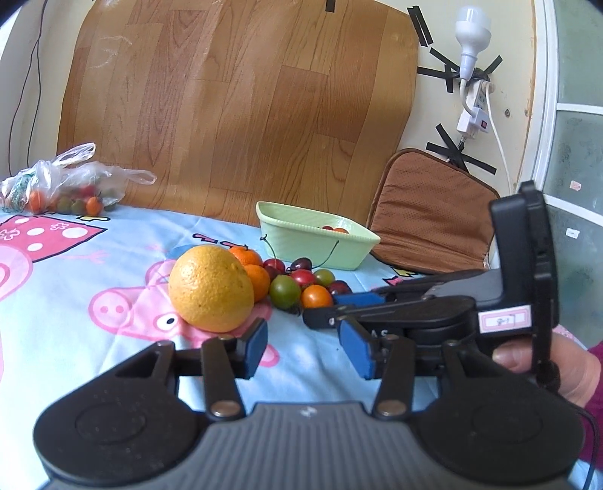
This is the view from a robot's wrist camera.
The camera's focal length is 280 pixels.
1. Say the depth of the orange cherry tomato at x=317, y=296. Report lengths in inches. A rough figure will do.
10 inches
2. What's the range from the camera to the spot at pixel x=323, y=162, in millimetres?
534 millimetres
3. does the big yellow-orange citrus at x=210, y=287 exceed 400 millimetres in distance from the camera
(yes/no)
no
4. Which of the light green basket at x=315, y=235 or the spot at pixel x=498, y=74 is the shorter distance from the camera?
the light green basket at x=315, y=235
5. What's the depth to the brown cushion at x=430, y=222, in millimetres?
598 millimetres
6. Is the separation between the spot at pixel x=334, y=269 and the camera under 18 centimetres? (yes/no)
no
